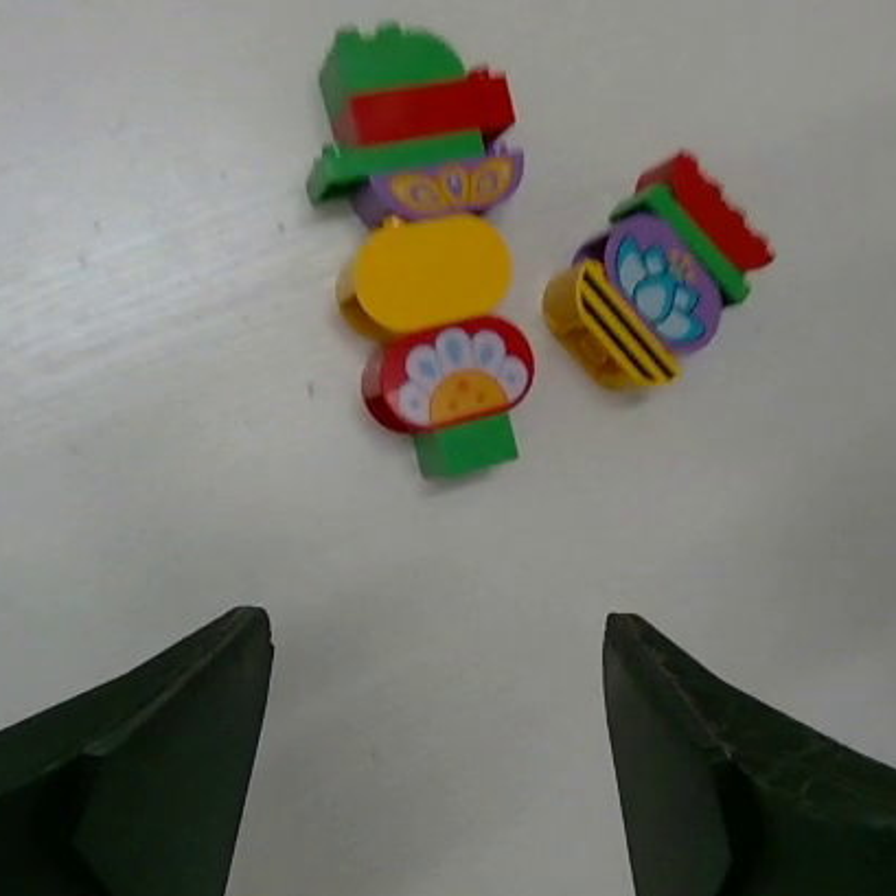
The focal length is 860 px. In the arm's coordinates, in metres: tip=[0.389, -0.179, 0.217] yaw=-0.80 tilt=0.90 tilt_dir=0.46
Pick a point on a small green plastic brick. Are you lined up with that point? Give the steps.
Small green plastic brick: at (651, 198)
Where the gripper would land if lowered vertically: (265, 556)
Error right in the image ≈ 0.153 m
Error up in the image ≈ 0.148 m
Image right, in the arm's axes = (cos(yaw), sin(yaw)) = (cos(-0.80), sin(-0.80)) = (0.697, -0.717)
Image up, in the arm's axes = (-sin(yaw), cos(yaw)) = (0.717, 0.697)
Move = error right * image right + error up * image up = 0.153 * (0.697, -0.717) + 0.148 * (0.717, 0.697) = (0.213, -0.007) m
Target = tip + move = (0.389, -0.179) + (0.213, -0.007) = (0.602, -0.186) m
Distance to move = sqrt(0.213^2 + (-0.007)^2) = 0.213 m
Lined up (within 0.02 m)? 0.213 >= 0.02, so no
